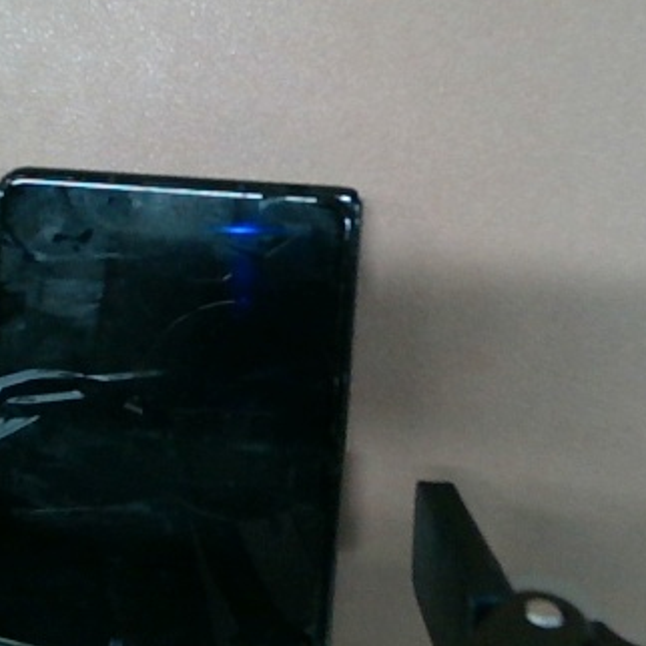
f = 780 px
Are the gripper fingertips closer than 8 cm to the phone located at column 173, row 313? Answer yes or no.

yes

